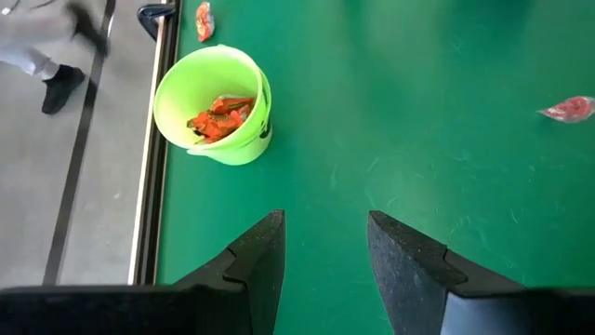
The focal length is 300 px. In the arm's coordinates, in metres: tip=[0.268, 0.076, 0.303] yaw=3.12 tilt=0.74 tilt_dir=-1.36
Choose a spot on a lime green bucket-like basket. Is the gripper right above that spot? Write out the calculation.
Lime green bucket-like basket: at (218, 71)
Spot straight below the gripper: (357, 268)
Gap right in the image ≈ -0.176 m
Gap up in the image ≈ 0.266 m
Image right, in the arm's axes = (cos(yaw), sin(yaw)) = (cos(3.12), sin(3.12)) = (-1.000, 0.022)
Image up, in the arm's axes = (-sin(yaw), cos(yaw)) = (-0.022, -1.000)
Move = gap right * image right + gap up * image up = -0.176 * (-1.000, 0.022) + 0.266 * (-0.022, -1.000) = (0.170, -0.270) m
Goal = tip + move = (0.268, 0.076) + (0.170, -0.270) = (0.438, -0.194) m
Length of the move = sqrt(0.170^2 + (-0.270)^2) = 0.319 m
Lined up (within 0.02 m)? 0.319 >= 0.02, so no
